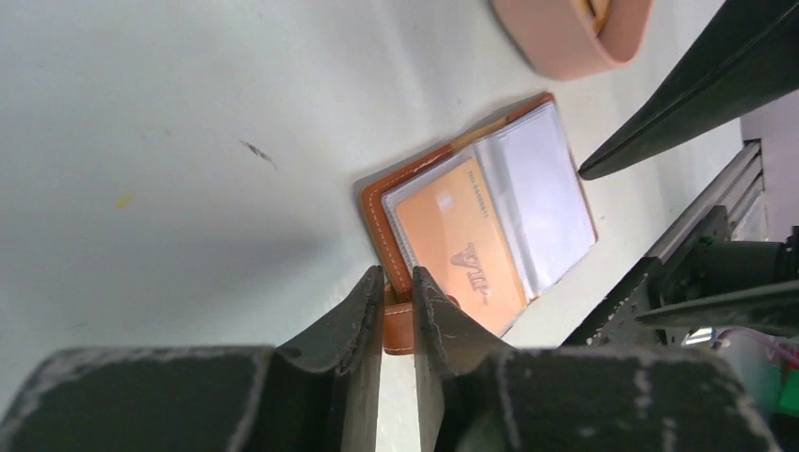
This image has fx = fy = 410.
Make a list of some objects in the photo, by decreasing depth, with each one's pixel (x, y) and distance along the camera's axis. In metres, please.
pink container: [558, 38], 0.204 m
orange card: [452, 229], 0.185 m

